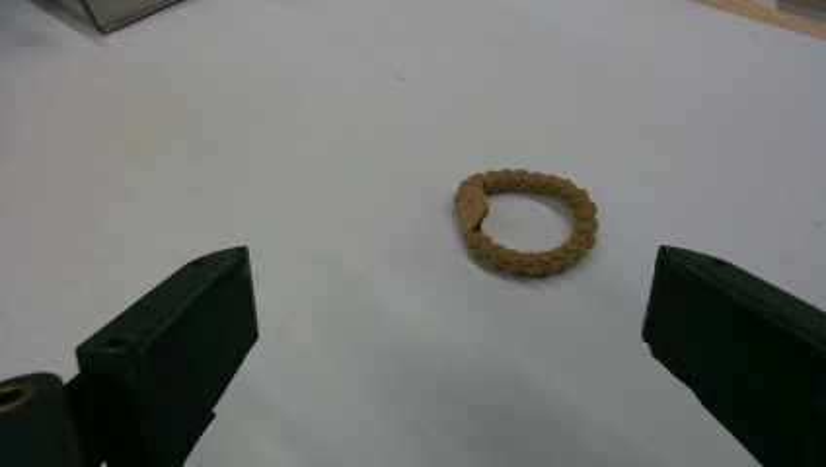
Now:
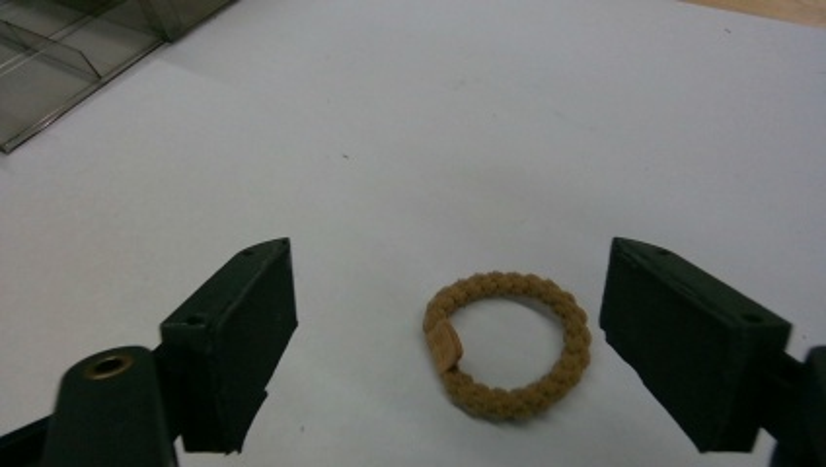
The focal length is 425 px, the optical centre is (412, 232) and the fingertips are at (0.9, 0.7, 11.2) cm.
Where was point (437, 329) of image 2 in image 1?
[467, 197]
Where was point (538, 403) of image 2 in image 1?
[547, 263]
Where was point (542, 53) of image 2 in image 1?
[581, 27]
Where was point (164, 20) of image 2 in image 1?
out of view
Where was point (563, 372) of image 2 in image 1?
[572, 246]
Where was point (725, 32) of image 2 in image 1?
[751, 35]
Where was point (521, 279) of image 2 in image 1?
[543, 177]
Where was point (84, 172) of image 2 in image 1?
[169, 57]
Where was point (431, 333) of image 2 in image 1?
[460, 202]
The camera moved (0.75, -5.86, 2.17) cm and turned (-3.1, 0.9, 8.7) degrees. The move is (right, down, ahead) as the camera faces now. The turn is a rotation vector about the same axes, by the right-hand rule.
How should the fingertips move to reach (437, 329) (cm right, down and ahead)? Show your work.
Match in image 1: (467, 197)
Lens distortion: small
With the camera's turn undone = (467, 197) rotated by (3.1, -0.9, -8.7) degrees = (453, 166)
Parallax in y = 166 - 329 = -163 px
Pixels from centre = 166 - 232 = -66 px
Depth = (focal length × move down - pixels from centre × move ahead) / parallax = (425 × (-5.86) - (-66) × 2.17) / (-163) = (-2490.5 - (-143.22)) / (-163) = -2347.28 / (-163) = 14.4 cm
Right of the camera = (x - centre x) × depth / focal length = (437 - 412) × 14.4 / 425 = 0.8 cm
Down from the camera = (y - centre y) × depth / focal length = (329 - 232) × 14.4 / 425 = 3.3 cm
From the fingertips = (right, down, depth) - fingertips = (0.8, 3.3, 14.4) - (0.9, 0.7, 11.2) = (-0.1, 2.6, 3.2) cm
Is that point where the fingertips would close? no
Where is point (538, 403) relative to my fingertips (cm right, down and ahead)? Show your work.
Match in image 1: (547, 263)
Lens distortion: small
With the camera's turn undone = (547, 263) rotated by (3.1, -0.9, -8.7) degrees = (541, 220)
Parallax in y = 220 - 403 = -183 px
Pixels from centre = 220 - 232 = -12 px
Depth = (focal length × move down - pixels from centre × move ahead) / parallax = (425 × (-5.86) - (-12) × 2.17) / (-183) = (-2490.5 - (-26.04)) / (-183) = -2464.46 / (-183) = 13.5 cm
Right of the camera = (x - centre x) × depth / focal length = (538 - 412) × 13.5 / 425 = 4.0 cm
Down from the camera = (y - centre y) × depth / focal length = (403 - 232) × 13.5 / 425 = 5.4 cm
From the fingertips = (right, down, depth) - fingertips = (4.0, 5.4, 13.5) - (0.9, 0.7, 11.2) = (3.1, 4.7, 2.3) cm
Is that point where the fingertips would close? no
